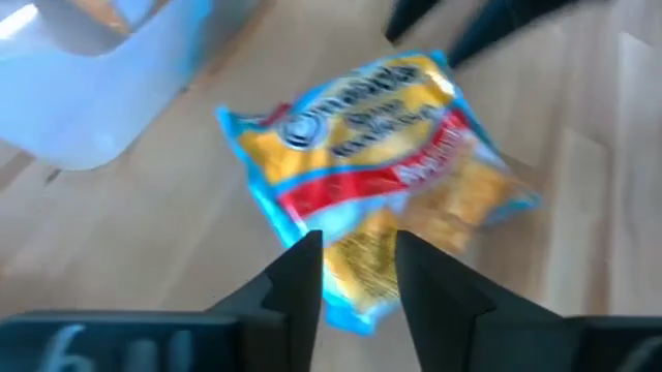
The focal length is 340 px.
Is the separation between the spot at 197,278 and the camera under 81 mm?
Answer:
No.
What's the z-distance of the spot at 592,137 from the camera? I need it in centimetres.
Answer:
24.4 cm.
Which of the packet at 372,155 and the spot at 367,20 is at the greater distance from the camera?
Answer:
The spot at 367,20.
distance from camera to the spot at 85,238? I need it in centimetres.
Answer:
14.8 cm.
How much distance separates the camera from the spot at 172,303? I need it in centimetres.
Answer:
14.6 cm.
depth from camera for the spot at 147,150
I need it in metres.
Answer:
0.169 m.
